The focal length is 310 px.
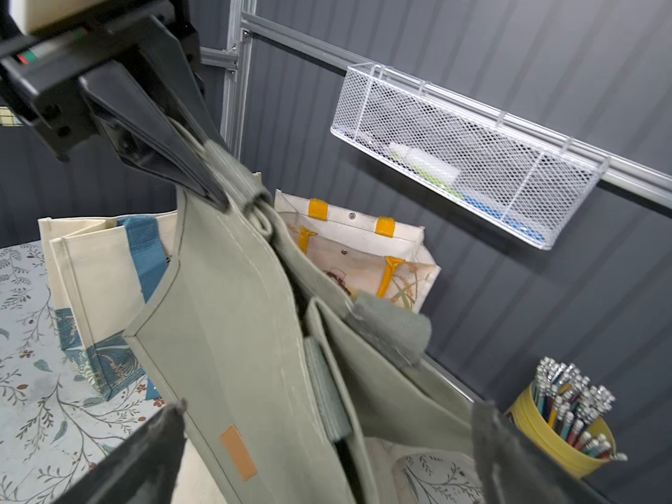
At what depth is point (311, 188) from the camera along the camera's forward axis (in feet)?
2.592

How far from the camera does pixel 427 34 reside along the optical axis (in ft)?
1.725

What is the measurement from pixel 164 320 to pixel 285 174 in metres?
0.596

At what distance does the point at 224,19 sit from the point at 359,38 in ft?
1.250

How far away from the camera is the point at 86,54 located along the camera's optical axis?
137mm

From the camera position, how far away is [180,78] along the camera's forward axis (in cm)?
15.8

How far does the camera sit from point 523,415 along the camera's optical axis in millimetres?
468

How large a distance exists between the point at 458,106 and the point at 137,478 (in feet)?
1.895

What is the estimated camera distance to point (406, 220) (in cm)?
65.1

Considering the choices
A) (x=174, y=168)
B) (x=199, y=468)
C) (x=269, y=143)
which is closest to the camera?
(x=174, y=168)

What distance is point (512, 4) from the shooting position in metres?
0.446

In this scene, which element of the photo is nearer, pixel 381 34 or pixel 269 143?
pixel 381 34

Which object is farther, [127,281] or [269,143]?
[269,143]

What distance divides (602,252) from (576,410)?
218 millimetres

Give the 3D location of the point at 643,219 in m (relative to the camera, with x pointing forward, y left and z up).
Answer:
(0.430, -0.425, 0.042)

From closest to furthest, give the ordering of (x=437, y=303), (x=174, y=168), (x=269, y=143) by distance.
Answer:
(x=174, y=168) → (x=437, y=303) → (x=269, y=143)

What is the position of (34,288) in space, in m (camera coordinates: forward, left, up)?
(0.549, 0.547, -0.062)

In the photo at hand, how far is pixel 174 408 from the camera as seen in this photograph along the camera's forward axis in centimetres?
9.3

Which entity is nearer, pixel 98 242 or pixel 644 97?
pixel 98 242

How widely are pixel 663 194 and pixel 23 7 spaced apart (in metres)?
0.621

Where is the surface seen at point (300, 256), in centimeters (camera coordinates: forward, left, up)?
(16.0, 1.9, -0.2)

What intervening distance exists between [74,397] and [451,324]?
65.6 cm

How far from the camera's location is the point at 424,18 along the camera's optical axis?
1.711 feet
